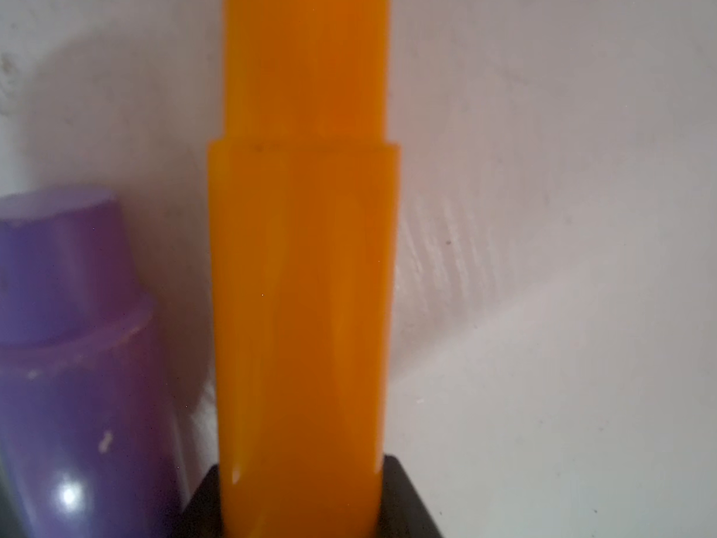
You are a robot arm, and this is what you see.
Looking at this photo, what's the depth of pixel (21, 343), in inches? 2.2 in
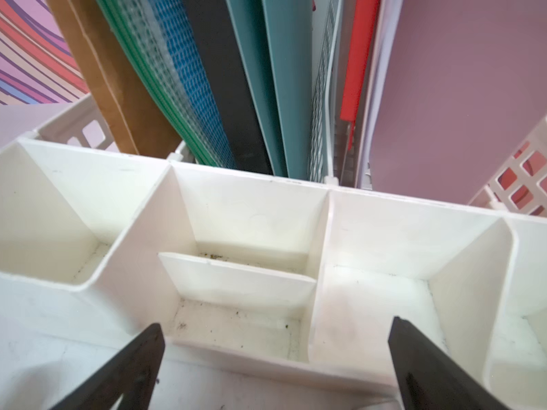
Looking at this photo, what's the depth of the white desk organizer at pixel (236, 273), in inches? 4.7 in
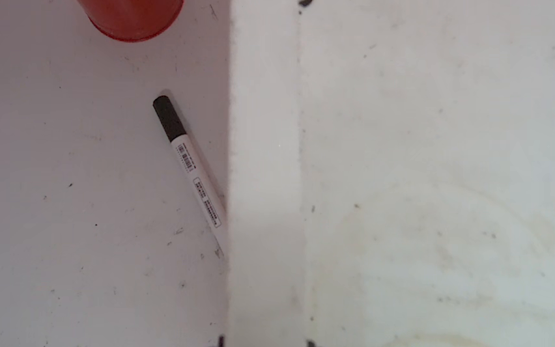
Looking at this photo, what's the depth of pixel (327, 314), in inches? 4.4 in
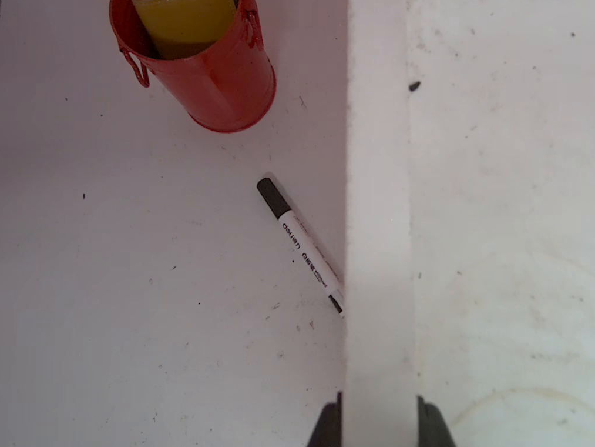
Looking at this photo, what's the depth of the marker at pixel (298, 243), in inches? 13.9 in
